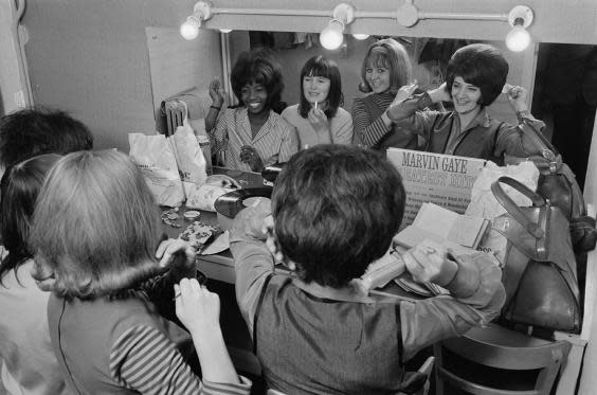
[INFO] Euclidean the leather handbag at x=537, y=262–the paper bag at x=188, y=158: 1.1 m
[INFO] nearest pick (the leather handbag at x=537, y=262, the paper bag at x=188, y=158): the leather handbag
